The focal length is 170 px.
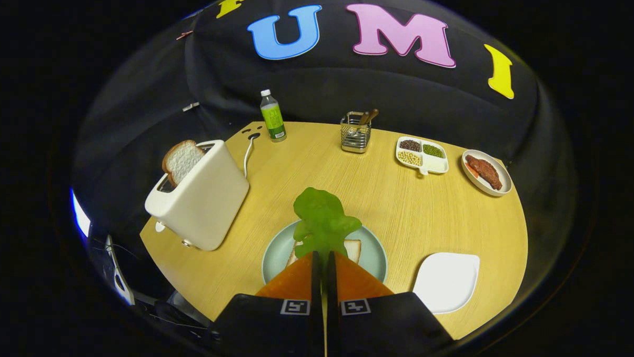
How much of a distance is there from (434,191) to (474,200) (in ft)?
0.41

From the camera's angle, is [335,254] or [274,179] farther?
[274,179]

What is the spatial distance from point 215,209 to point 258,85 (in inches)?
25.74

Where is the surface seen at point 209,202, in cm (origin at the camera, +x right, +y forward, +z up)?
(-19.6, 26.6, -4.7)

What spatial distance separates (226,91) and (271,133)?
0.49 metres

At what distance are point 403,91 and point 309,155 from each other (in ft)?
1.37

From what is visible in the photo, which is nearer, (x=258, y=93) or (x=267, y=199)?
(x=267, y=199)

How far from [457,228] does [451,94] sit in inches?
19.98

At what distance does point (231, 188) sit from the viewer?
0.33m

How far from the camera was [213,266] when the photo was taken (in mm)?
255

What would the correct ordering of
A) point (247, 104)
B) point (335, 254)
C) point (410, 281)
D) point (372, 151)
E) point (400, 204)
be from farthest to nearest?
point (247, 104)
point (372, 151)
point (400, 204)
point (410, 281)
point (335, 254)

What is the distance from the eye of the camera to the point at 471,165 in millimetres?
358

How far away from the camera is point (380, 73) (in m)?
0.45

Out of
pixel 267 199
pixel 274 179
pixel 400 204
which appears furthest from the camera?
pixel 274 179

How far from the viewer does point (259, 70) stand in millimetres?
569

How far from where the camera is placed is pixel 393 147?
500 millimetres

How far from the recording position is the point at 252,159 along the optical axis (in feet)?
1.71

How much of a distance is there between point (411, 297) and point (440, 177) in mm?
431

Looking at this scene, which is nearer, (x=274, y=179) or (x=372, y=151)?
(x=274, y=179)

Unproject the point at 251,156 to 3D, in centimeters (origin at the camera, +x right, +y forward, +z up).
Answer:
(-21.7, 53.7, 8.6)

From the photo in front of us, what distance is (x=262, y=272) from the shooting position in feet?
0.67

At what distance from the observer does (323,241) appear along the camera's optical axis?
0.14 metres

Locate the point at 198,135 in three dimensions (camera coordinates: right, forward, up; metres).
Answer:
(-0.702, 0.812, 0.299)
